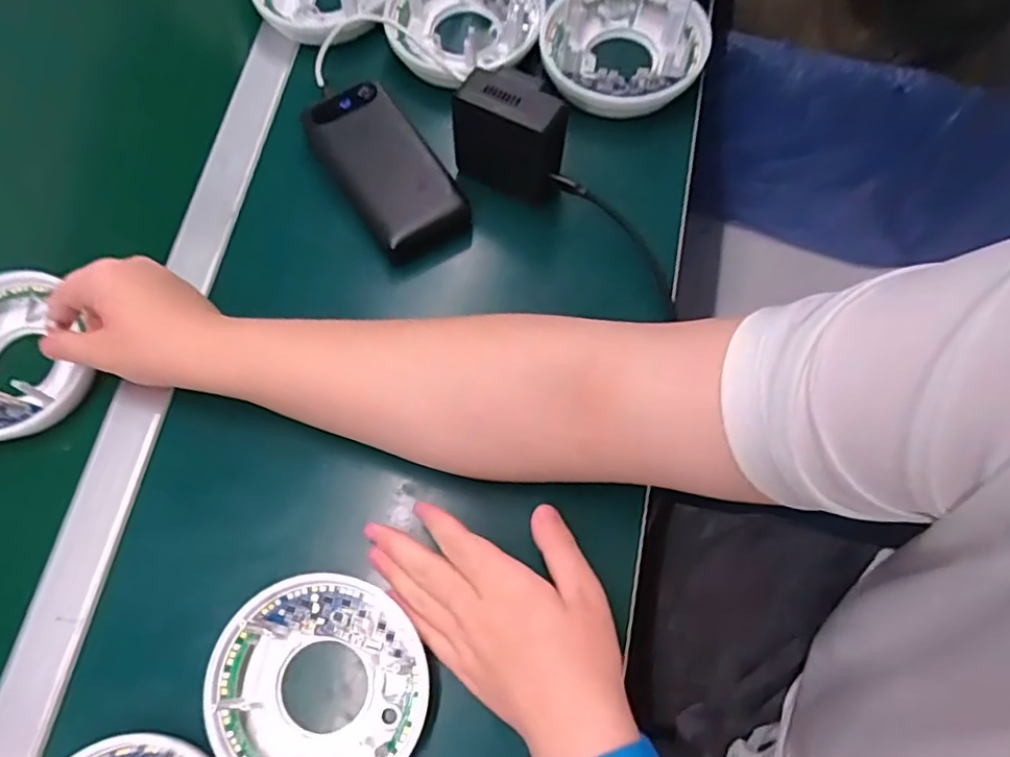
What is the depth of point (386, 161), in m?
0.484
